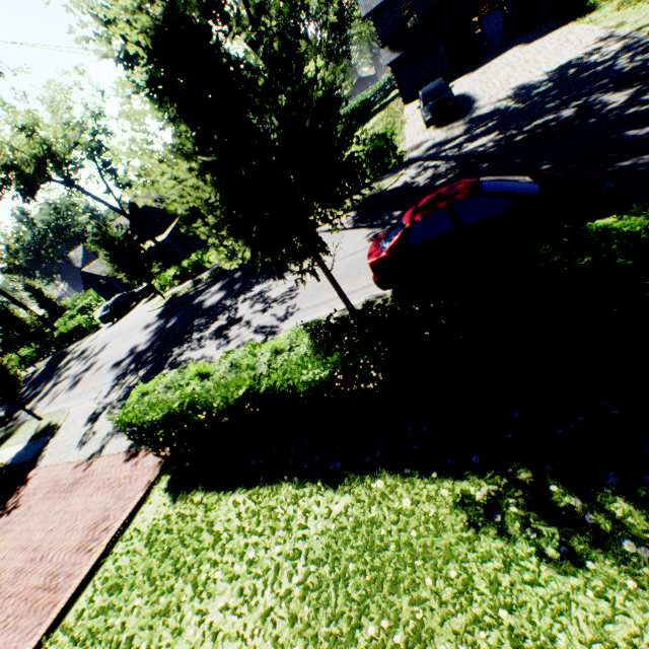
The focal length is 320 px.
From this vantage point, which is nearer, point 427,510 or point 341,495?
point 427,510

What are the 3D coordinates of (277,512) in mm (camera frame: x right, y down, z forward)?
(-714, 2846, 4910)

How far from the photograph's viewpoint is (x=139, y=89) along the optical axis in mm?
4668

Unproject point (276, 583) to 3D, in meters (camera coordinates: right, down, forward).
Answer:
(-0.61, 3.28, 4.11)

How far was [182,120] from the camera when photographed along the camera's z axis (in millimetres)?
4930

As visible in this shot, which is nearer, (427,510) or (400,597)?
(400,597)

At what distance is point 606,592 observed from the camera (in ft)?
8.64

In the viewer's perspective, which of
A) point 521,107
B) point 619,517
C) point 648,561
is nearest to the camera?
point 648,561

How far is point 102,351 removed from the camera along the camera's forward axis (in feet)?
75.0

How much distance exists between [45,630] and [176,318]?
48.5 feet

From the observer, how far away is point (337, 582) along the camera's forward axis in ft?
12.2

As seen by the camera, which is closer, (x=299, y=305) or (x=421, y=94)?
(x=299, y=305)

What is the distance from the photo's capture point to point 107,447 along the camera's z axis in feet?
34.6

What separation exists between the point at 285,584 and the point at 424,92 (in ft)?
78.4

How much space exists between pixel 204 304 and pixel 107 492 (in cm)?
1096

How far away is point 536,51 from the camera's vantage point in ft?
60.4

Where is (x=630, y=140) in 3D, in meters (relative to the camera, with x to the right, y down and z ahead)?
(7.50, -4.52, 7.96)

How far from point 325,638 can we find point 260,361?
12.1 ft

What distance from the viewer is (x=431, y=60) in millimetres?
26047

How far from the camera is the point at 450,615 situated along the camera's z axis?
9.84 ft

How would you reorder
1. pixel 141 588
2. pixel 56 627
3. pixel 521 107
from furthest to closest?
pixel 521 107
pixel 56 627
pixel 141 588

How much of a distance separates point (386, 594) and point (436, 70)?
33.9 meters

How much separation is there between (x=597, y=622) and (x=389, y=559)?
1.81 meters
